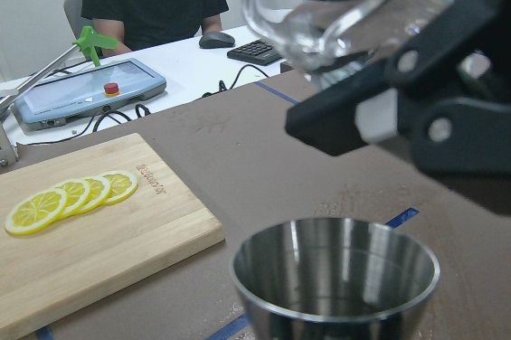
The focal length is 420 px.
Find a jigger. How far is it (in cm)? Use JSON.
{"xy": [335, 291], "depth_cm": 14.2}
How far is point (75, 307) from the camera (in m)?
0.327
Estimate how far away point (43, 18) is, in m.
2.136
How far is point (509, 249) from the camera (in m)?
0.366
